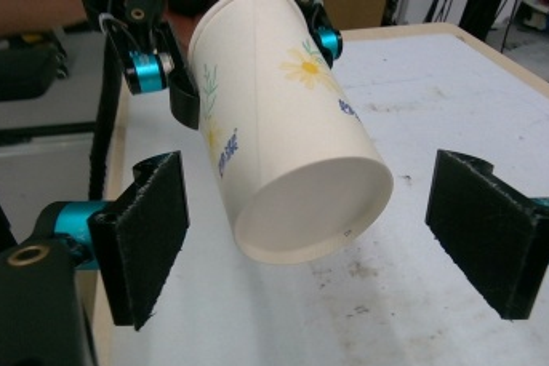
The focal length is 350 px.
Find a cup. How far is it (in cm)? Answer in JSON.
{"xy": [301, 173], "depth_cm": 9.2}
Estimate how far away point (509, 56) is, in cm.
204.4
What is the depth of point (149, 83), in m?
0.140
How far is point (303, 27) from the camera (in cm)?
13.2
